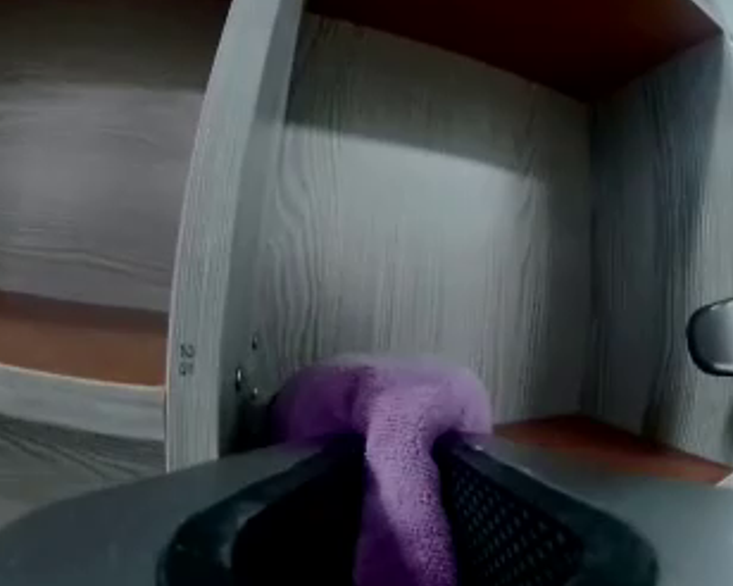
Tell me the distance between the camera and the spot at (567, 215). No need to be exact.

25 cm.

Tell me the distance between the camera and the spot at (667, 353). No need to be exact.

19 cm.

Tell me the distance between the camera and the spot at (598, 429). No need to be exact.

22 cm.

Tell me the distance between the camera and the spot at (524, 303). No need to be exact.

24 cm.

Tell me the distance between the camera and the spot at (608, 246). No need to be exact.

24 cm.

